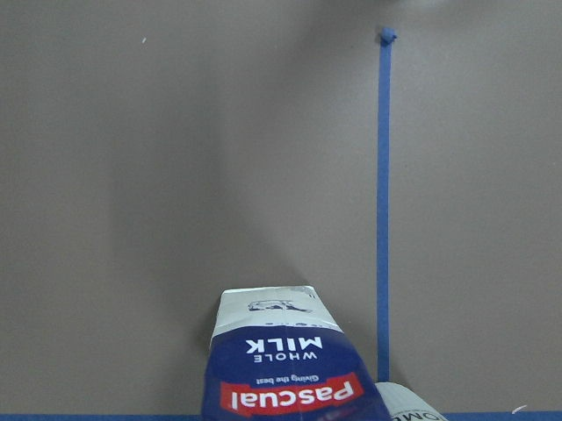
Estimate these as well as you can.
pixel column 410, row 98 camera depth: 35 centimetres
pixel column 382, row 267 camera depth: 34 centimetres
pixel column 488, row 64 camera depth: 36 centimetres
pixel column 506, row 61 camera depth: 36 centimetres
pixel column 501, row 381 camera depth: 34 centimetres
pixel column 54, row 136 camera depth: 32 centimetres
